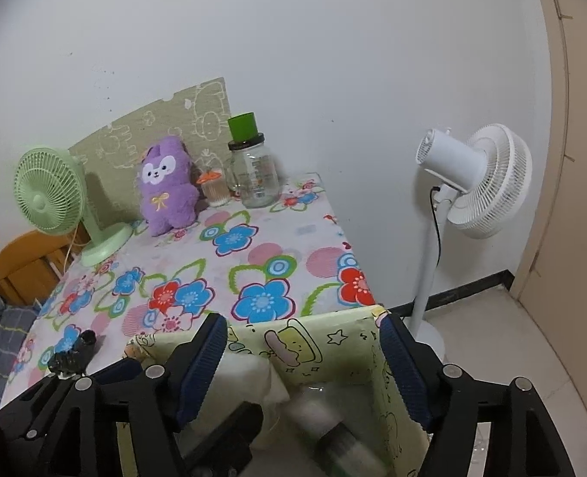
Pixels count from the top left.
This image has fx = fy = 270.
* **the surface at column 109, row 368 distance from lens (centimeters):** 12
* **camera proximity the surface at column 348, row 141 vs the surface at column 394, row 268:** surface at column 348, row 141
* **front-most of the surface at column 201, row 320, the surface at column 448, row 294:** surface at column 201, row 320
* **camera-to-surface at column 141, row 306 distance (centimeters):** 36
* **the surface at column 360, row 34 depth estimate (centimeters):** 47
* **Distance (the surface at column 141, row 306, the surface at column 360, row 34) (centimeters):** 71
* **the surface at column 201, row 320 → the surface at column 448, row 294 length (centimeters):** 108
